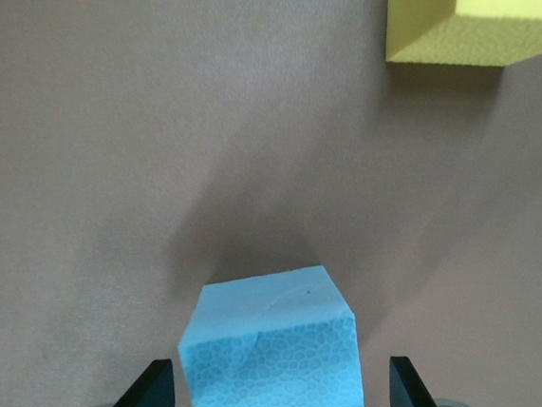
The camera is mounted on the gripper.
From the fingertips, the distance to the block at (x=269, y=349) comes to 4.5 cm.
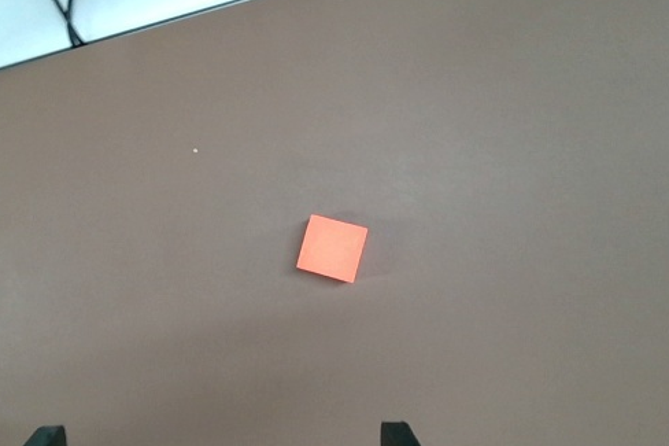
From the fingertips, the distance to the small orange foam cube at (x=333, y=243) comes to 41.0 cm.
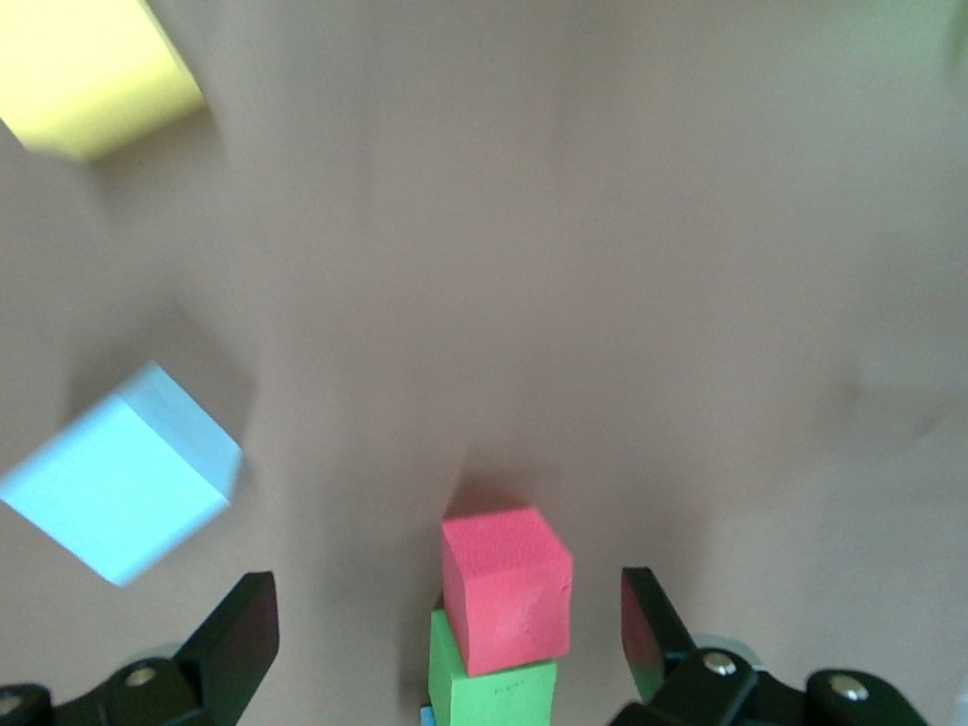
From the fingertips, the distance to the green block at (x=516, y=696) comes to 20.3 cm.
